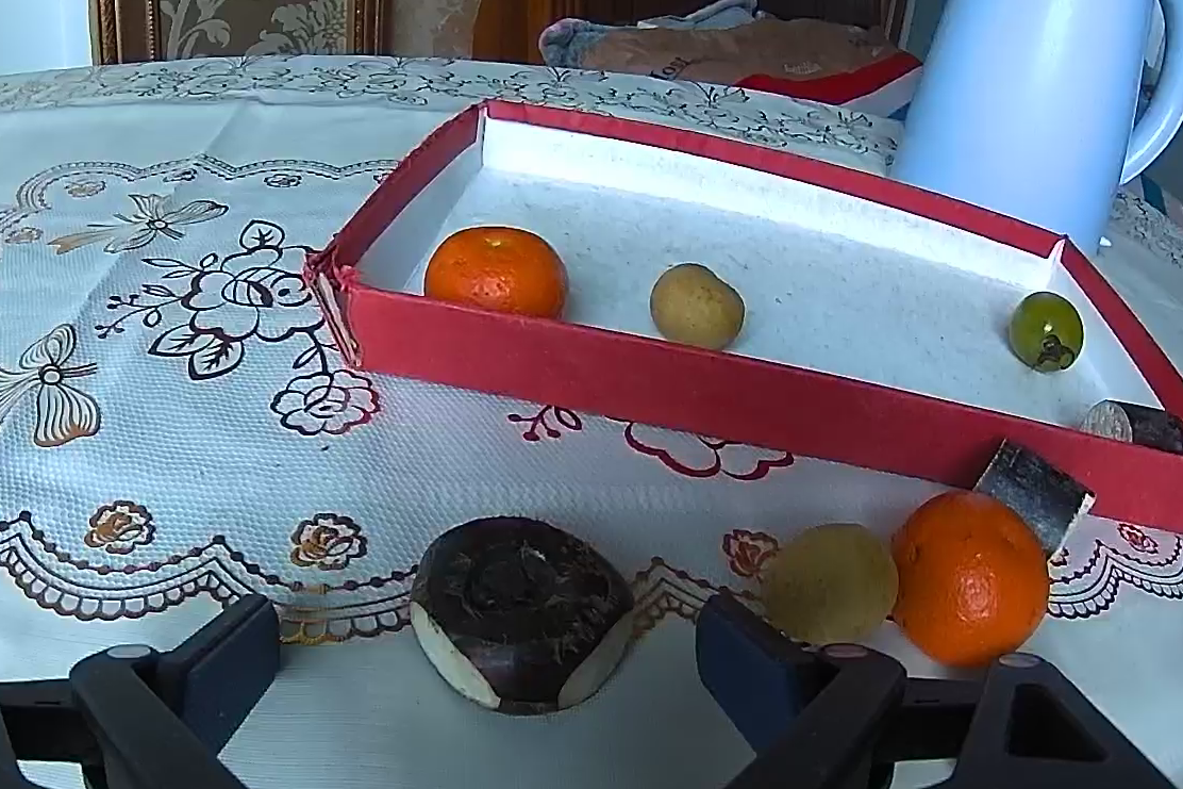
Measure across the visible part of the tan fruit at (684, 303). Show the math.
Actual span ≈ 3.1 cm
Edges: (650, 296), (744, 315)
Span in pixels = √((744 - 650)² + (315 - 296)²) = 96 px
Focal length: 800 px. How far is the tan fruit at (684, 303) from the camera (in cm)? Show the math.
Distance = focal length × actual span / span in pixels = 800 × 3.1 / 96 = 25.8 cm
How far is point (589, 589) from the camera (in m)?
0.151
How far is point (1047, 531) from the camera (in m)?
0.171
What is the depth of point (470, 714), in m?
0.150
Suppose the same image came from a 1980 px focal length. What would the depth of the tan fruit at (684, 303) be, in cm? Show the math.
Distance = focal length × actual span / span in pixels = 1980 × 3.1 / 96 = 63.9 cm
